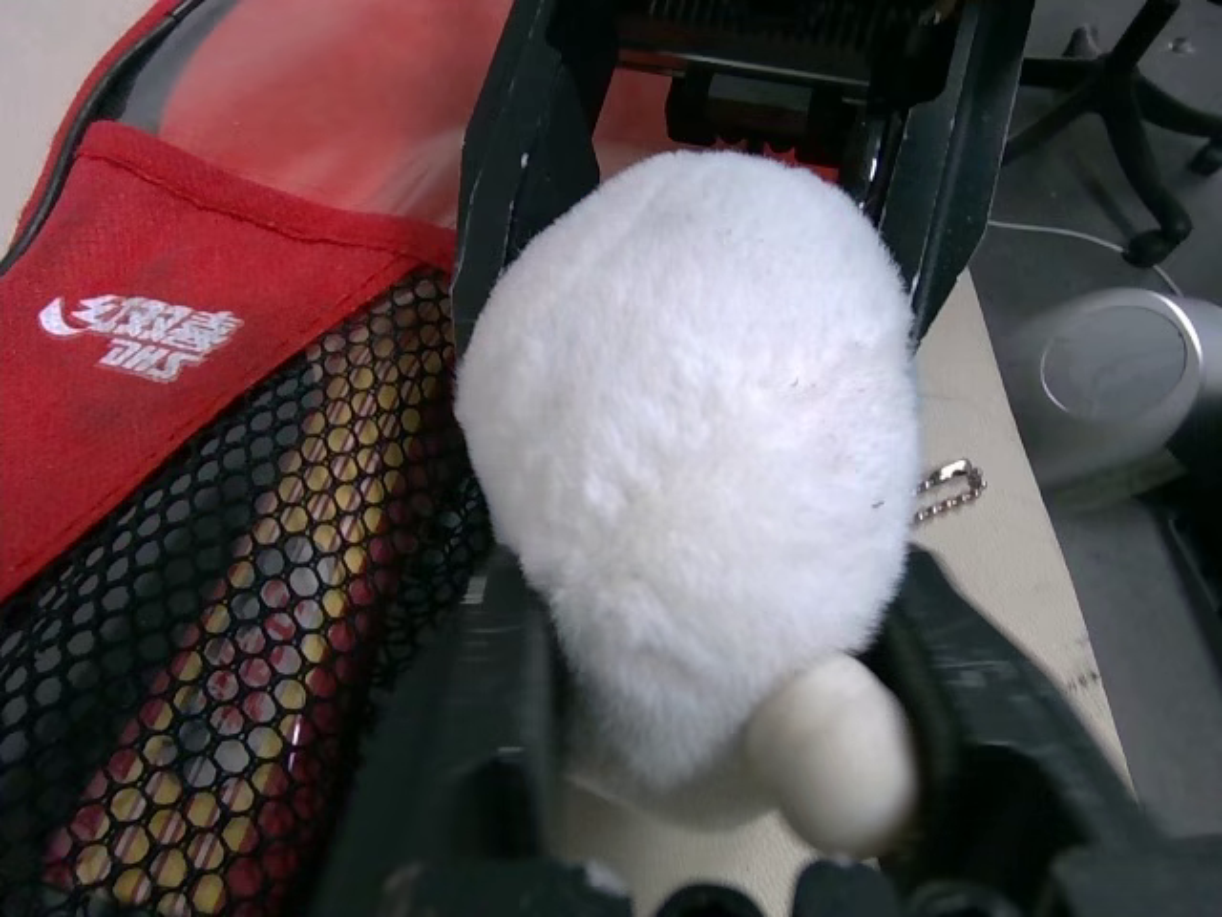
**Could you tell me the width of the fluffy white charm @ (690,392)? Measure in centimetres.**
Side to side, the width of the fluffy white charm @ (690,392) is about 3.9 centimetres.

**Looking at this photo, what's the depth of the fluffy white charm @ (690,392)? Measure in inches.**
From where the picture was taken, the fluffy white charm @ (690,392) is about 2.6 inches away.

